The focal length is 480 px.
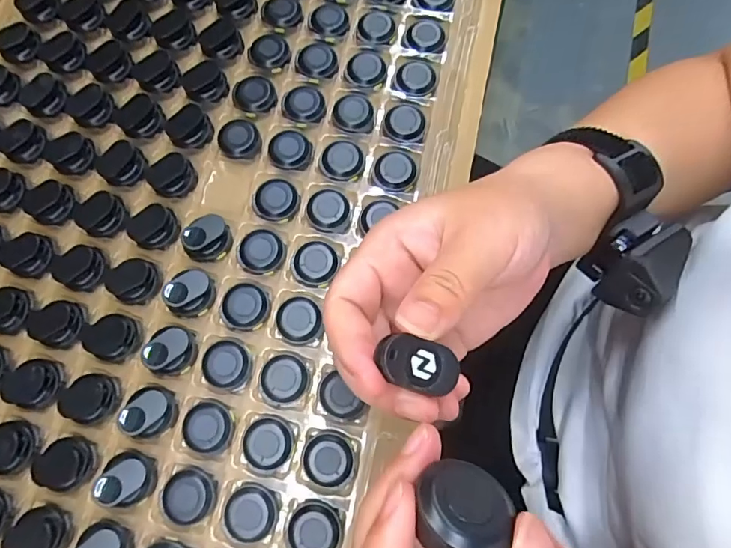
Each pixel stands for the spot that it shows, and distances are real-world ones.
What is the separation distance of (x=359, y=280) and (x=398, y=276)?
0.017 meters

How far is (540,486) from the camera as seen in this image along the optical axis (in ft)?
1.246

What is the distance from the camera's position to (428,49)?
1.147ft

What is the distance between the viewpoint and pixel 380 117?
339 mm

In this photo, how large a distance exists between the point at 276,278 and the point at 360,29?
19.6cm

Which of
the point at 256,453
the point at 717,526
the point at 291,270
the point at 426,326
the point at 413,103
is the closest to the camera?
the point at 426,326

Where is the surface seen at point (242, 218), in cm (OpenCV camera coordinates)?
(-8.2, -3.7, 31.3)

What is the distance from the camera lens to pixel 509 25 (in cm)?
123.7

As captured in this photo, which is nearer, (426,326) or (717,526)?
(426,326)

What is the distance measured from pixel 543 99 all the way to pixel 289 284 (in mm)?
1153

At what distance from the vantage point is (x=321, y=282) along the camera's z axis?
0.302 m

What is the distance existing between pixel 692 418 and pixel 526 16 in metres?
1.290

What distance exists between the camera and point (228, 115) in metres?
0.329

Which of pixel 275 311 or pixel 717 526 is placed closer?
pixel 717 526

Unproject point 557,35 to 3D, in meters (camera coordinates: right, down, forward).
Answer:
(0.508, -0.639, 1.314)

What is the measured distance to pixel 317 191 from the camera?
12.54 inches

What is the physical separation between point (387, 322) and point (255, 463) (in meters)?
0.132

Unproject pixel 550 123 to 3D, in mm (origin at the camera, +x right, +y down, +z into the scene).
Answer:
(461, -381, 1248)

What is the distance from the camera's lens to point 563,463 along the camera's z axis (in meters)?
0.350

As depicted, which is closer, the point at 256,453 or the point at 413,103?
the point at 256,453

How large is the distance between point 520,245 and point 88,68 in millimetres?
325

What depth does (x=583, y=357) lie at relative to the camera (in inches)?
14.14

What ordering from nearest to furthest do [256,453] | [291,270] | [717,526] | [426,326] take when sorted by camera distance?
[426,326] → [717,526] → [256,453] → [291,270]
